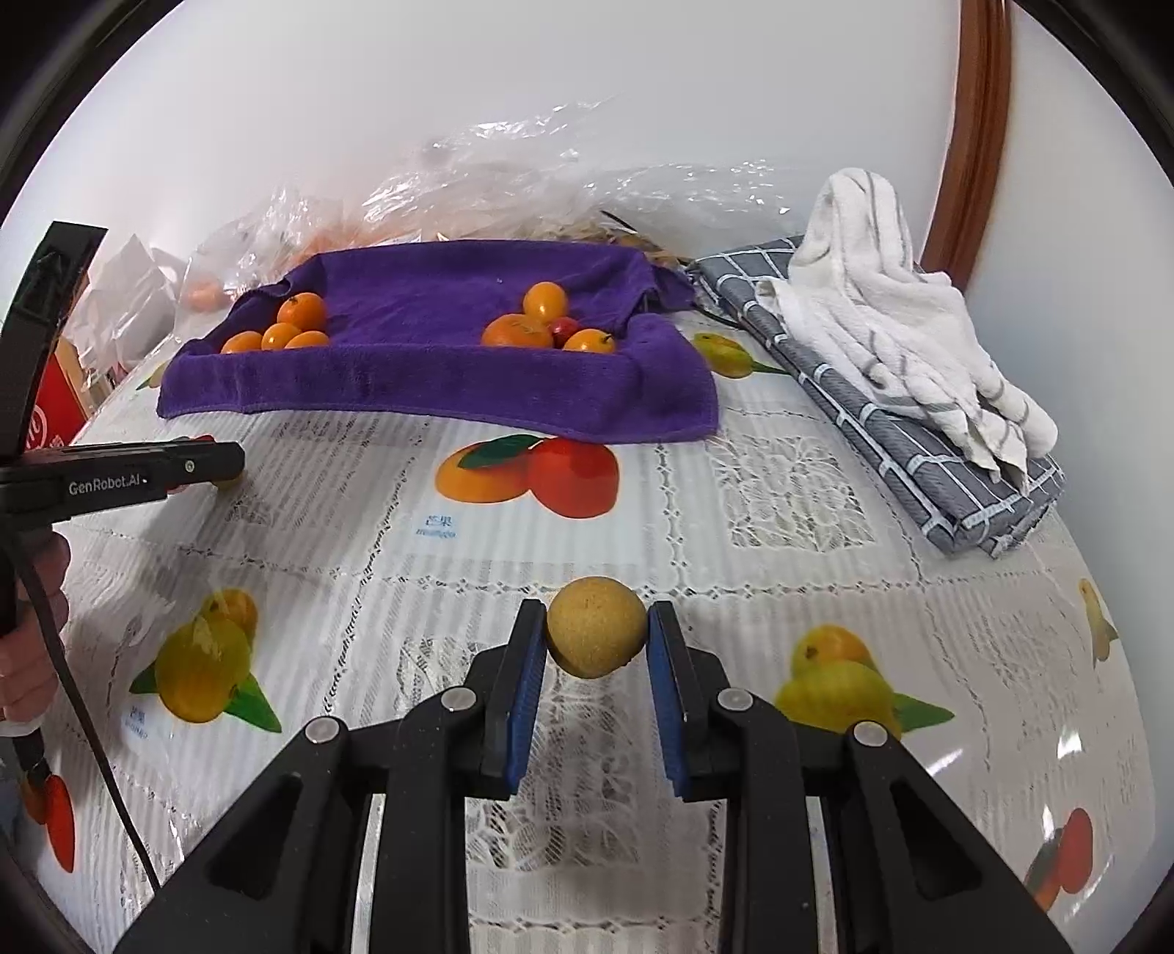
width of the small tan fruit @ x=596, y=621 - 2.5 centimeters.
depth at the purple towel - 31.2 centimeters.
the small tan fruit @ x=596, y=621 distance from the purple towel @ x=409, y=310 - 31.0 centimeters.
